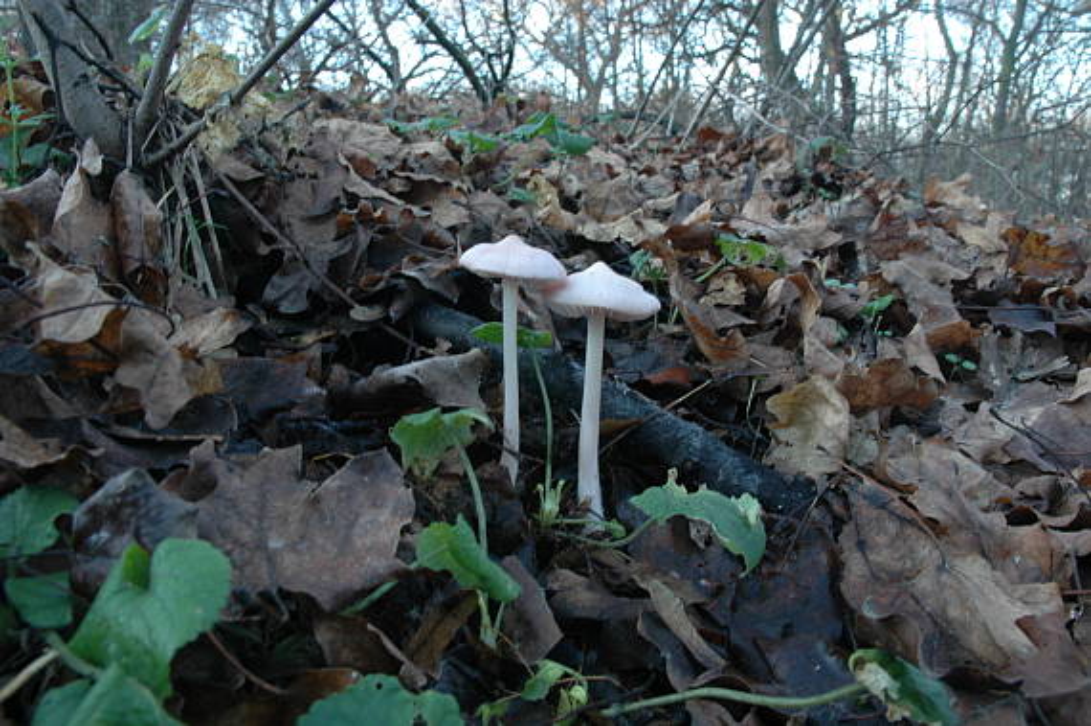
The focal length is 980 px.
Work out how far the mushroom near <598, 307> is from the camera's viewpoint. 384 mm
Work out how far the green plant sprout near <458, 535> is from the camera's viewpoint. 298 mm
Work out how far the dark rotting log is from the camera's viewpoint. 424 mm
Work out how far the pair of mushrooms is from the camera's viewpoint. 376 mm
